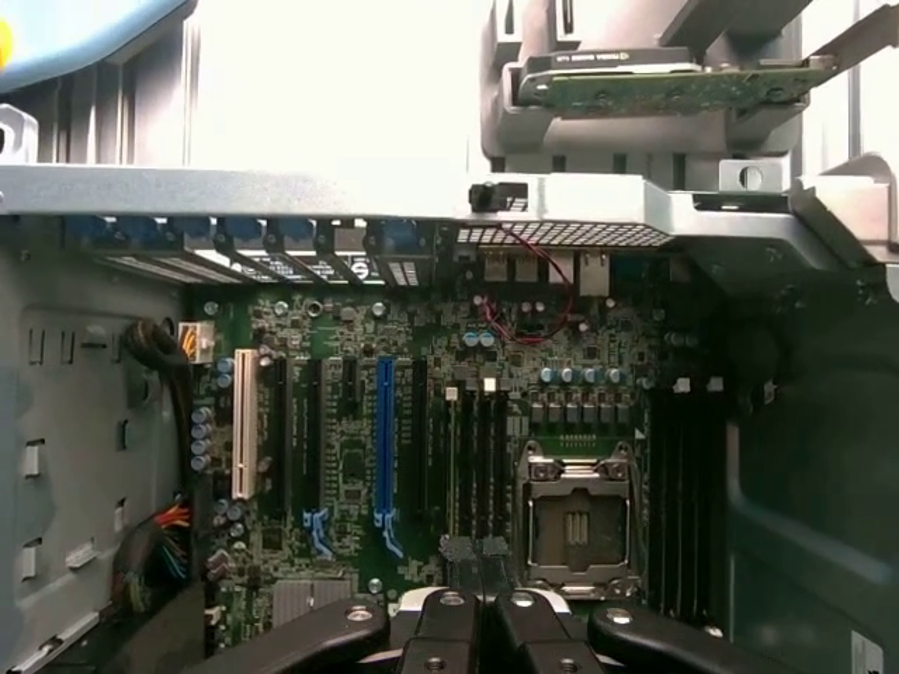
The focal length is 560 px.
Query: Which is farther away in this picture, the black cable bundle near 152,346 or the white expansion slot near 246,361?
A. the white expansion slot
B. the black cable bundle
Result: A
